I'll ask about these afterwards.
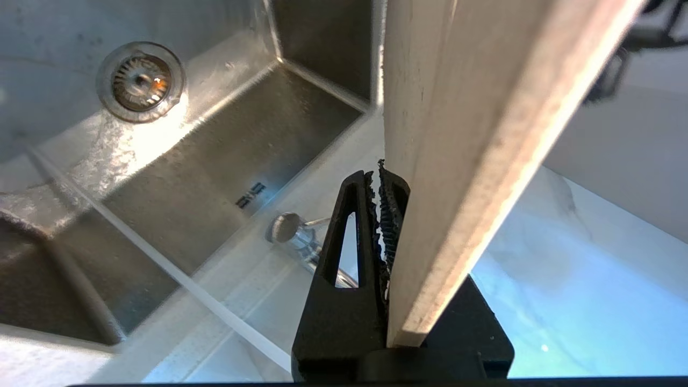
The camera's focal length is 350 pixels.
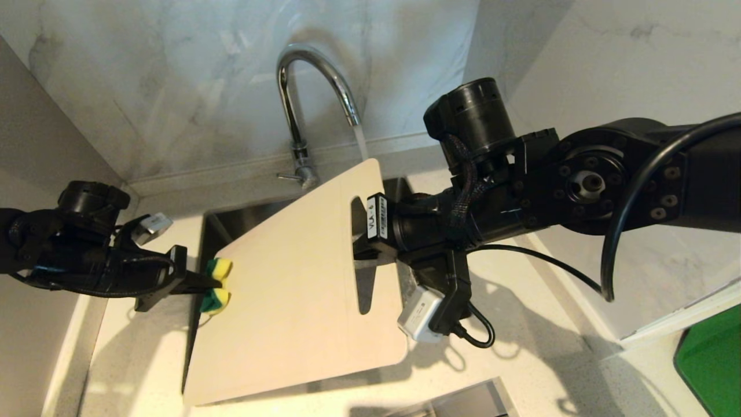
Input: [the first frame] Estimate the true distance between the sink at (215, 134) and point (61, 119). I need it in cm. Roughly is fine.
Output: Approx. 20 cm.
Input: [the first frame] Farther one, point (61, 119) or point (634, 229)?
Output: Point (634, 229).
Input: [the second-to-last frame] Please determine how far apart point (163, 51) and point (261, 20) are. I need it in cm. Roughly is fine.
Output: Approx. 17 cm.
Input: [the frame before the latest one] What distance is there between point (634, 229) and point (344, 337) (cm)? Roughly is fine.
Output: Approx. 70 cm.
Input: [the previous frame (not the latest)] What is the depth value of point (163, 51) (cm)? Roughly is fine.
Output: Approx. 47 cm.
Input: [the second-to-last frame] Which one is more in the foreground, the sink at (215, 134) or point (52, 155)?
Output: Point (52, 155).
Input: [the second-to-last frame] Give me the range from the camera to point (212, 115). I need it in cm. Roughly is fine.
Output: Approx. 58 cm.
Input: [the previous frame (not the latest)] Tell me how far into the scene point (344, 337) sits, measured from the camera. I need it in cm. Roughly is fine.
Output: Approx. 8 cm.
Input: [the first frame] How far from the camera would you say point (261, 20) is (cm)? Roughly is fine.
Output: Approx. 56 cm.
